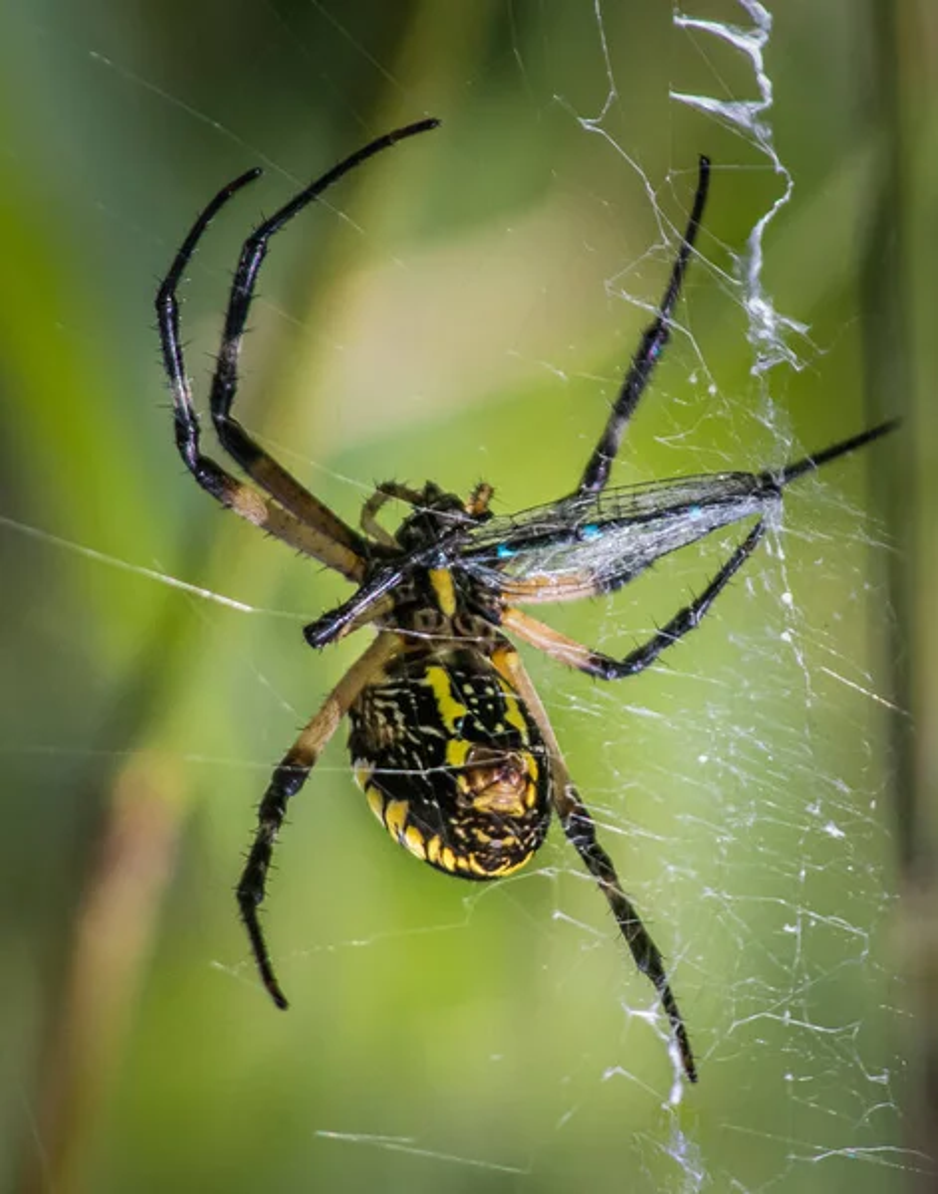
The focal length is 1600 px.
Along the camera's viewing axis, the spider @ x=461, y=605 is 104 millimeters out.
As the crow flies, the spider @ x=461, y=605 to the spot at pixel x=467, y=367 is 24 millimeters.
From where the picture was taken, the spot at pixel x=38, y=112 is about 113 millimeters away.
